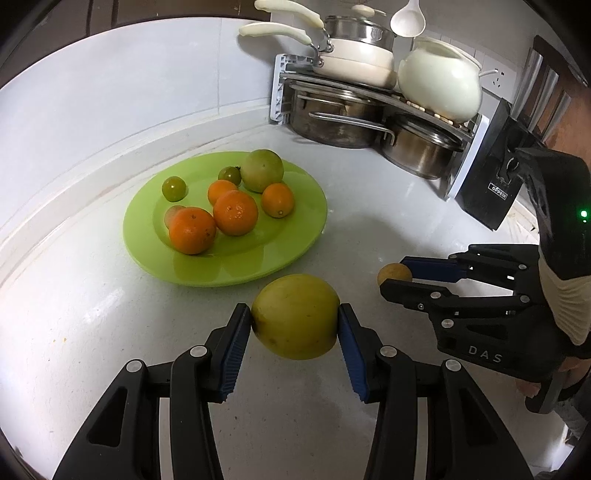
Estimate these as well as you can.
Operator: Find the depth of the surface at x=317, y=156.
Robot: I'd say 0.360 m.
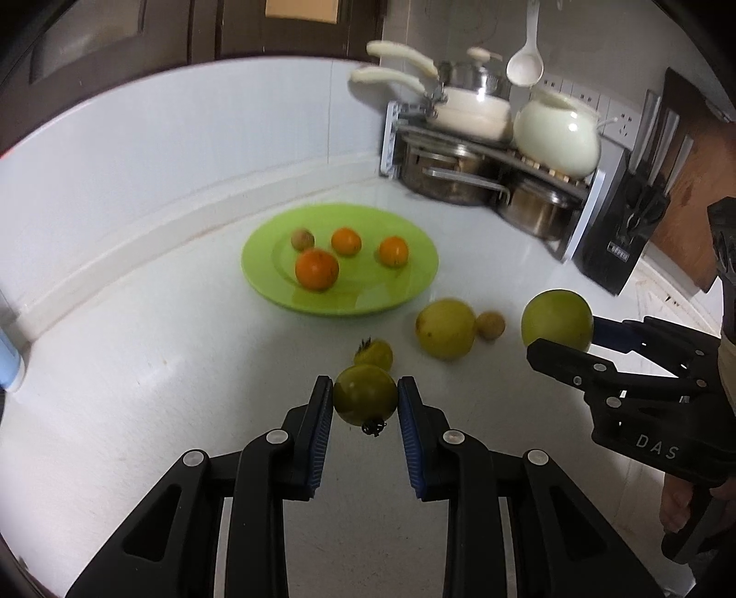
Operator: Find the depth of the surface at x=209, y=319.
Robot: I'd say 0.244 m.
